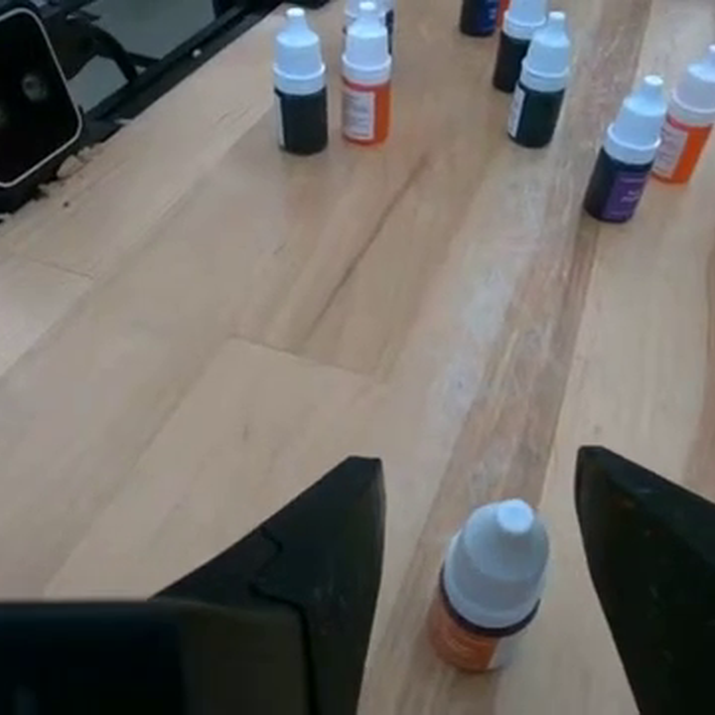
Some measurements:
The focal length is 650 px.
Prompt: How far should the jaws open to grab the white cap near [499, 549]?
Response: approximately 1.8cm

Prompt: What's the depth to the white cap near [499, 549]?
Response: approximately 10.3cm

